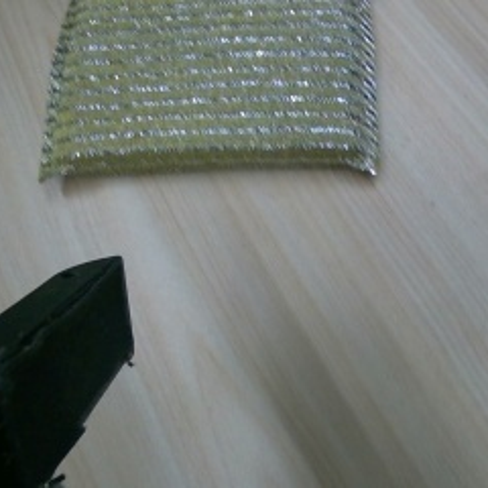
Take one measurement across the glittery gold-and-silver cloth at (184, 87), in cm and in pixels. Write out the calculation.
Physical size ≈ 13.7 cm
Opposite edges: (52, 89), (376, 85)
Size in the image = √((376 − 52)² + (89 − 85)²) = 324 px
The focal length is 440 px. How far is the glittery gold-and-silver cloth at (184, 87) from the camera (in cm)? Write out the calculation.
Depth = focal length × physical size / size in the image = 440 × 13.7 / 324 = 18.6 cm
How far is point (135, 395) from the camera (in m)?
0.15
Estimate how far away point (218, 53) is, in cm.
18.9
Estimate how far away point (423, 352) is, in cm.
15.0
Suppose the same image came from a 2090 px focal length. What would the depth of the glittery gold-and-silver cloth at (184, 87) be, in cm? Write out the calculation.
Depth = focal length × physical size / size in the image = 2090 × 13.7 / 324 = 88.4 cm
